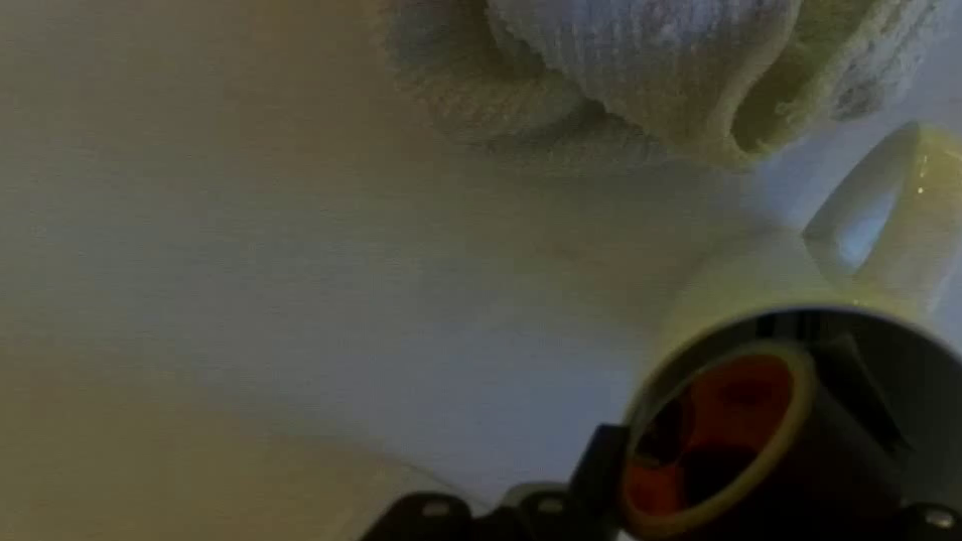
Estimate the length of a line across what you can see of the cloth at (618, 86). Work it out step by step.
Physical span ≈ 13.9 cm
Edge pixels: (399, 86), (907, 86)
Apparent span = 907 - 399 = 508 px
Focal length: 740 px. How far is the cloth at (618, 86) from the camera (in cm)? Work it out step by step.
Depth = focal length * physical span / apparent span = 740 * 13.9 / 508 = 20.2 cm
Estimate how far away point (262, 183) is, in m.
0.277
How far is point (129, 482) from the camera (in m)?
0.356
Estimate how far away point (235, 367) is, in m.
0.315
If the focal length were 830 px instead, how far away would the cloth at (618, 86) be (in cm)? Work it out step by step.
Depth = focal length * physical span / apparent span = 830 * 13.9 / 508 = 22.7 cm
